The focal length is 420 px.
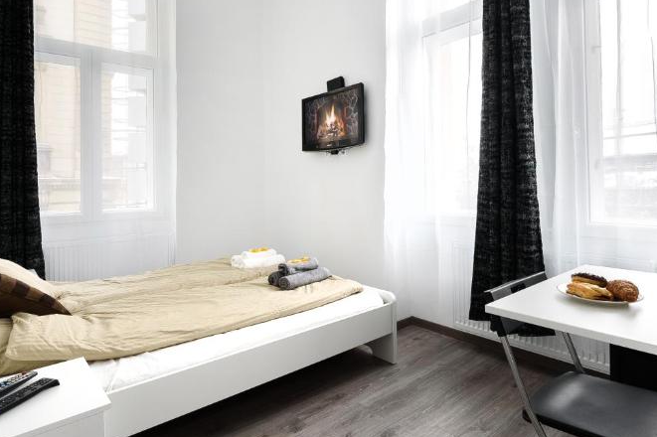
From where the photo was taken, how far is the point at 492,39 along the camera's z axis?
2.33m

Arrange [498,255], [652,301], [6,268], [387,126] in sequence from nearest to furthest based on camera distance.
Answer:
[652,301] → [6,268] → [498,255] → [387,126]

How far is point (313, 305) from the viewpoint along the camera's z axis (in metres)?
2.32

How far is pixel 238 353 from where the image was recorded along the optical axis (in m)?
1.90

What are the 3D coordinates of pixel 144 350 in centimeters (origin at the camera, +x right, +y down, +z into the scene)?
(-74, 52, 176)

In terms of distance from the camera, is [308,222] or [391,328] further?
[308,222]

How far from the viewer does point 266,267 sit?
304cm

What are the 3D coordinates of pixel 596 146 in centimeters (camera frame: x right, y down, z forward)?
(139, -38, 212)

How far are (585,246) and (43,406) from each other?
7.87ft

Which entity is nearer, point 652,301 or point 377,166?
point 652,301

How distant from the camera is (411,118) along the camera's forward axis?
297cm

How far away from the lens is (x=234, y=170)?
14.1 feet

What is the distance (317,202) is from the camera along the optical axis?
392 cm

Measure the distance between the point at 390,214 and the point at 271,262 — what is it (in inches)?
37.4

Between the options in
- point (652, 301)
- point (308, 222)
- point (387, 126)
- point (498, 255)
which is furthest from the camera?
point (308, 222)

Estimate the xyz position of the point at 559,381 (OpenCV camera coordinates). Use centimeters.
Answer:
(78, 54, 145)

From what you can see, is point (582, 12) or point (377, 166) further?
point (377, 166)

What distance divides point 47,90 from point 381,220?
276 centimetres

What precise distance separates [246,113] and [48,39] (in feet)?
5.86

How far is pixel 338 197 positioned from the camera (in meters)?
3.71

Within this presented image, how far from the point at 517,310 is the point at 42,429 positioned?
50.6 inches

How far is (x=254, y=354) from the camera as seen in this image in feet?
6.41

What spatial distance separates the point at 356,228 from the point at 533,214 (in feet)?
5.16
